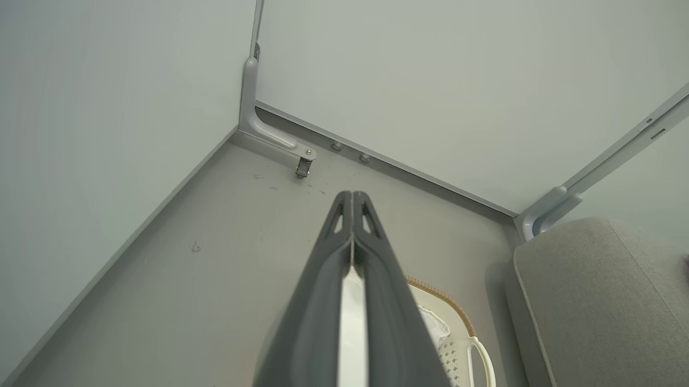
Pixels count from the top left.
Of the surface at x=204, y=136 and the surface at x=570, y=98, the more distant from the viewpoint is the surface at x=570, y=98.
The surface at x=407, y=173 has a depth from the camera of 36.1 in.
The actual distance between the surface at x=635, y=246 and the surface at x=469, y=110 is close to 17.0 in.
